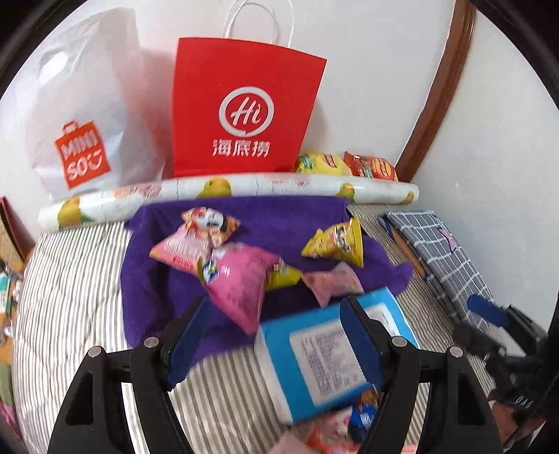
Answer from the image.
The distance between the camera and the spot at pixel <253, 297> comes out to 18.7 centimetres.
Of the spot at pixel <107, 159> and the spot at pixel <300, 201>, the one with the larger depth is the spot at pixel <300, 201>.
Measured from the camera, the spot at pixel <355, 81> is 37.5 centimetres away.
